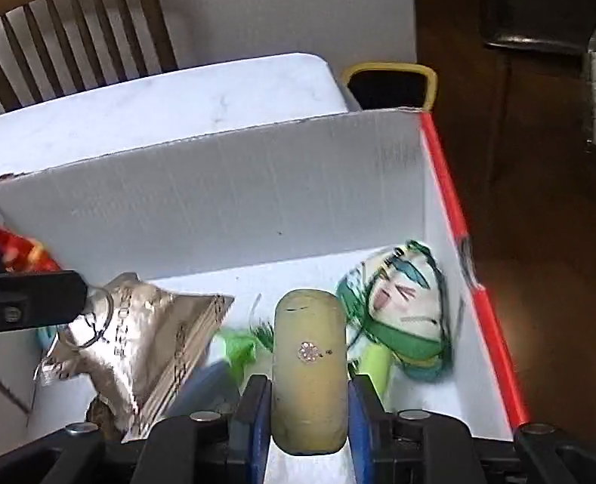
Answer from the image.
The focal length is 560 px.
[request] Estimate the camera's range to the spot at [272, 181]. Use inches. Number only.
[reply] 13
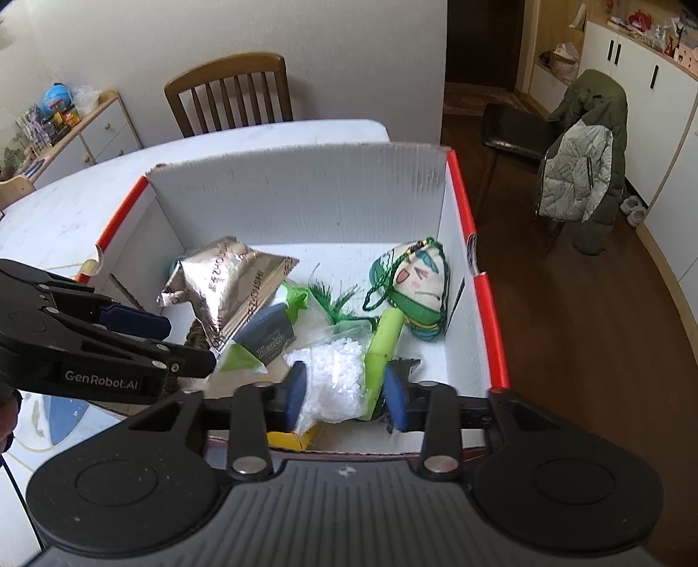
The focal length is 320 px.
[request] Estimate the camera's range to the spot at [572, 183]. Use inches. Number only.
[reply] 34
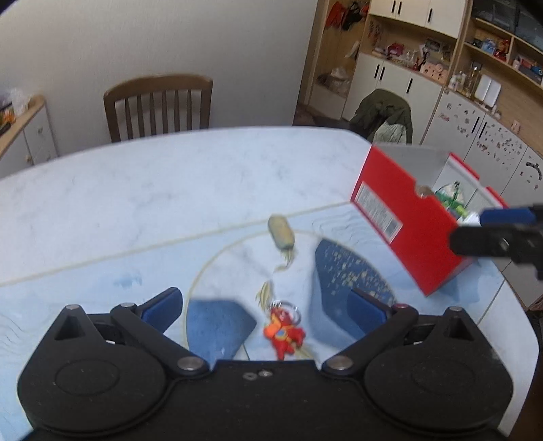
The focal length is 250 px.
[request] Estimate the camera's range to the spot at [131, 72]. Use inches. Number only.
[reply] 31
